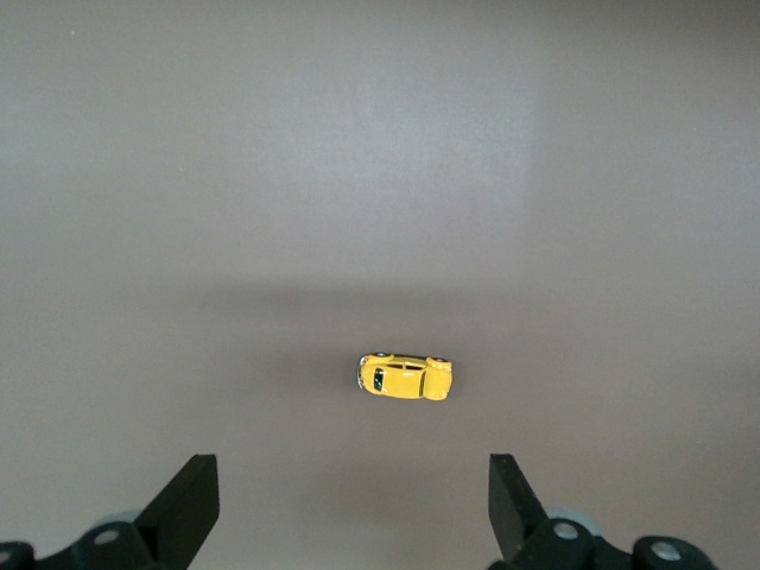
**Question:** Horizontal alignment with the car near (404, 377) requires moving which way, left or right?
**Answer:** Right

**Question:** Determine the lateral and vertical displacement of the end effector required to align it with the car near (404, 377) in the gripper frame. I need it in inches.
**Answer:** Right 1.3in; down 2.5in

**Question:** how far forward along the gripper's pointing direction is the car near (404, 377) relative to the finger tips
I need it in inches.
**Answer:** 13.5in

